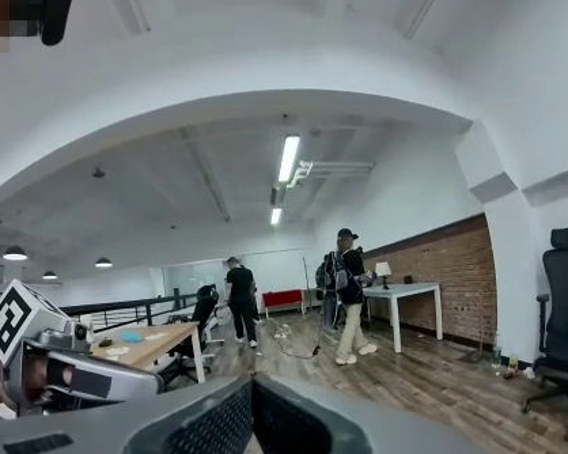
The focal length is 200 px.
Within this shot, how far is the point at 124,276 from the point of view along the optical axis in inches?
164.42

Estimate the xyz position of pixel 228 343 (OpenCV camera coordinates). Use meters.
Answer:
(-0.976, 2.089, 3.227)

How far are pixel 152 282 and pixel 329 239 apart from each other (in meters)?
4.862

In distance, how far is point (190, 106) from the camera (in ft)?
3.939

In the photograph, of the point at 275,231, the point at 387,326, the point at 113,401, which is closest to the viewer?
the point at 113,401

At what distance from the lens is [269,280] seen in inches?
223.37

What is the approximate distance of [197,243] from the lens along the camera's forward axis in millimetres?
5168

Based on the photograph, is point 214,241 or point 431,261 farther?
point 214,241

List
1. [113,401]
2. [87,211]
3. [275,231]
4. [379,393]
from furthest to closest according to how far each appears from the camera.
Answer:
[275,231]
[87,211]
[379,393]
[113,401]

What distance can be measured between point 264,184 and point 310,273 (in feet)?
9.636

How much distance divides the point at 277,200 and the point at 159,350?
392.5 centimetres

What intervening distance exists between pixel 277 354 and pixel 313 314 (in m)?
3.090

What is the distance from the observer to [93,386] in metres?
0.094

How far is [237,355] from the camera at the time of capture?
8.437 feet

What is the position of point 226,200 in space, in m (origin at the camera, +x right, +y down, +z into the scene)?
(-1.389, -0.675, 4.962)

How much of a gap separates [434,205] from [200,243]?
500.4 centimetres

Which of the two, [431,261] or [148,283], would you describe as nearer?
[431,261]

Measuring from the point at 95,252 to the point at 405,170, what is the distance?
6.908 m

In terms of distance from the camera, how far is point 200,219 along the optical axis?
17.314ft

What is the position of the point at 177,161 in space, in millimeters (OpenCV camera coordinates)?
(-1736, -1173, 3206)

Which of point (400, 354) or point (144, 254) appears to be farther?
point (144, 254)

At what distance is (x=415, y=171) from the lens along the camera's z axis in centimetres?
262.4

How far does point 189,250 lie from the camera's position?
503.8 centimetres
